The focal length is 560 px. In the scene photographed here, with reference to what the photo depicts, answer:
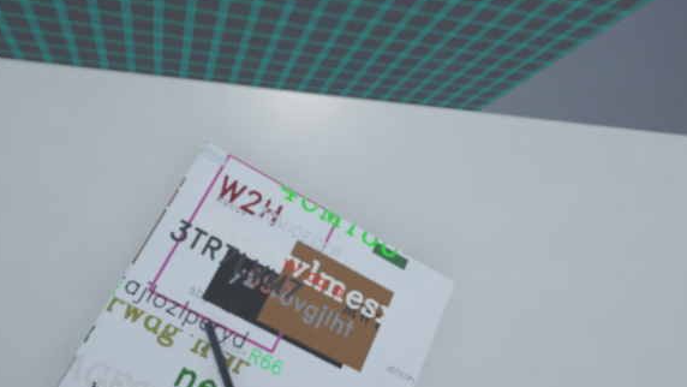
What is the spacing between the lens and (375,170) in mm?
283

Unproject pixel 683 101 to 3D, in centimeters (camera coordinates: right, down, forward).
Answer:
(82.4, -22.2, 134.0)

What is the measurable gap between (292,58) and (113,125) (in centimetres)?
44.0

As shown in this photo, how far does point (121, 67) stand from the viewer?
683mm

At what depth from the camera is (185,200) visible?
24.1 cm

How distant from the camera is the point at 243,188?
0.820ft

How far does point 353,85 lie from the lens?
747 millimetres

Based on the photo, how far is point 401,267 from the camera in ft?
0.87

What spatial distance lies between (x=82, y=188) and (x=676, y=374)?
0.33m

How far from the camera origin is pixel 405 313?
0.26 m

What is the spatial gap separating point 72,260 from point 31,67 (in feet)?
0.28

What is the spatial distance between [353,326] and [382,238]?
47 millimetres

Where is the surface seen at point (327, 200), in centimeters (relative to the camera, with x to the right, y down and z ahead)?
(-0.8, 0.3, 27.1)

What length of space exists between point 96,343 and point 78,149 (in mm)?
82

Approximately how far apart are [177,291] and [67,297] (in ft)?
0.14

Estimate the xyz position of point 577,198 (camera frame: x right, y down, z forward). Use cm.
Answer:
(13.5, 0.3, 32.0)

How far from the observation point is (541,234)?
0.31m

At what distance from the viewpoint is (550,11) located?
0.57m
